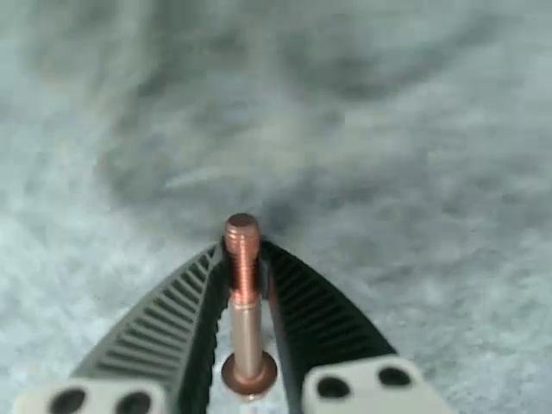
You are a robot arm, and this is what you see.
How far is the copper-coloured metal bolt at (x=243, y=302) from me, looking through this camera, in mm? 122 millimetres
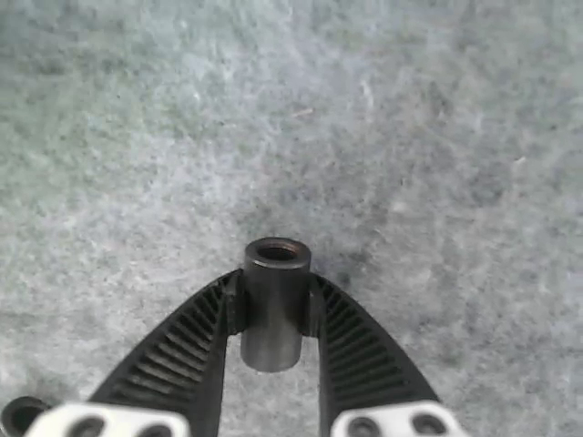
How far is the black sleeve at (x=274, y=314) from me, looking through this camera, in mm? 111 millimetres
